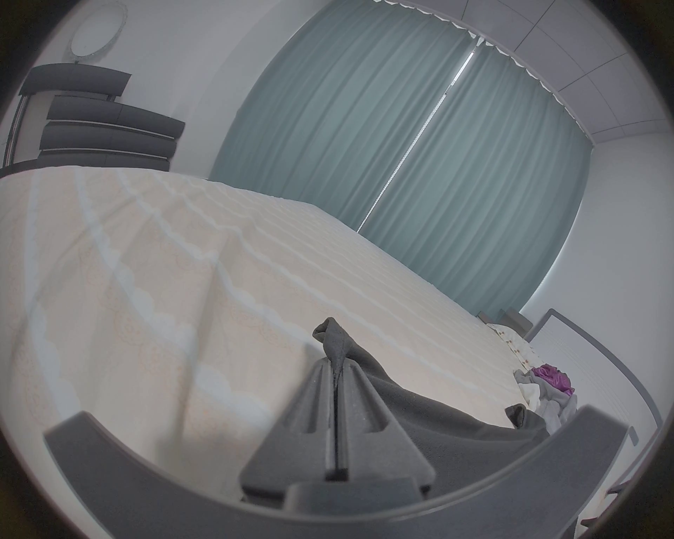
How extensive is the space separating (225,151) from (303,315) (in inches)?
81.78

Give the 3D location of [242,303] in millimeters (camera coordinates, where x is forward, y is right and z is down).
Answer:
(139, -78, 28)

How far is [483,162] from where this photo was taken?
3.316ft

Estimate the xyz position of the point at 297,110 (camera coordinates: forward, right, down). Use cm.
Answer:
(123.3, -33.7, -136.5)

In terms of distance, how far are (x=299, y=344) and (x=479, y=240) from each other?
155.5 centimetres

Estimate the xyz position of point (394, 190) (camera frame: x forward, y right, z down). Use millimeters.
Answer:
(1230, 420, -578)

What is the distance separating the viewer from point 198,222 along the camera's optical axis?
201mm

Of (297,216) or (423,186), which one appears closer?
(297,216)

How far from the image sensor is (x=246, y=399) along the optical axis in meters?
0.08

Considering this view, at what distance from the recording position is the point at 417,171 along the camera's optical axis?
3.790ft

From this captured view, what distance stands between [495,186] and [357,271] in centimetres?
147.7

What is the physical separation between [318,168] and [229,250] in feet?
4.54

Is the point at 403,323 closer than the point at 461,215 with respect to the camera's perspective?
Yes

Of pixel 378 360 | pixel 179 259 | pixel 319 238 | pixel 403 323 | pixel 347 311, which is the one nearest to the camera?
pixel 179 259

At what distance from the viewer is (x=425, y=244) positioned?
50.05 inches

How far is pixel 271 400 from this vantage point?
88mm

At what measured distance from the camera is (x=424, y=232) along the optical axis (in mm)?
1253

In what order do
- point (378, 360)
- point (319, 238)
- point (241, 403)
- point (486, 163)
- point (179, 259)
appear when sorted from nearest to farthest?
1. point (241, 403)
2. point (179, 259)
3. point (378, 360)
4. point (319, 238)
5. point (486, 163)

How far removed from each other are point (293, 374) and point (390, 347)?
135mm

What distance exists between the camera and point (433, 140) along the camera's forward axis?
1.06 metres

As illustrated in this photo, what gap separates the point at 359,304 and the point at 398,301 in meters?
0.15

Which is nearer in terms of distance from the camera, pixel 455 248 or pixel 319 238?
pixel 319 238

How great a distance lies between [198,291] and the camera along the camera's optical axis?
0.392ft
